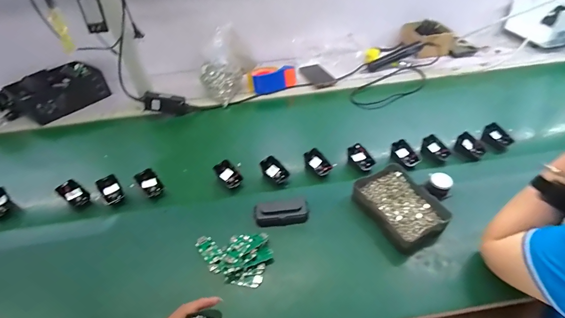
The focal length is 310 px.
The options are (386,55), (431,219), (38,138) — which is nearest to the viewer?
(431,219)

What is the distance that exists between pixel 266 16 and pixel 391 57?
1.691 feet

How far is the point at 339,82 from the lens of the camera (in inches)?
40.50

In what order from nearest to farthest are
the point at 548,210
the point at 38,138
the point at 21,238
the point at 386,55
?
the point at 548,210
the point at 21,238
the point at 38,138
the point at 386,55

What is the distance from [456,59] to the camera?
109.9cm

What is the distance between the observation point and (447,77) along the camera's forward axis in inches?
40.61

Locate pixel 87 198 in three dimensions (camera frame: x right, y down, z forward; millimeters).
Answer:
(-450, 91, 717)

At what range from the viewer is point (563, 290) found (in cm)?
39.5

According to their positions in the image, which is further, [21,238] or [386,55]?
[386,55]

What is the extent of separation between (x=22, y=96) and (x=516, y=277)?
1.337 m

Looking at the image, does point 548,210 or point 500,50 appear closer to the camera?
point 548,210

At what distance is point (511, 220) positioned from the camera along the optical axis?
1.587 feet

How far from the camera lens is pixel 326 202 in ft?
2.117

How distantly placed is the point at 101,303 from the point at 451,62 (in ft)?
4.364

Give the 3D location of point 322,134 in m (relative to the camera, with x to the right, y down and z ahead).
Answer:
(0.125, -0.077, 0.964)

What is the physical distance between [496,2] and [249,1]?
0.934 metres

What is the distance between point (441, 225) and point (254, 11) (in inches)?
40.50

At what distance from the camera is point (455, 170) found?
0.720m

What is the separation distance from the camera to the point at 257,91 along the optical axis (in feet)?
3.386

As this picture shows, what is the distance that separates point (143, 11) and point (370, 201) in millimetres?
923

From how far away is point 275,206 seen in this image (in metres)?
0.628

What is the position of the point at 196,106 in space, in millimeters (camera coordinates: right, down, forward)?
(-269, -165, 964)
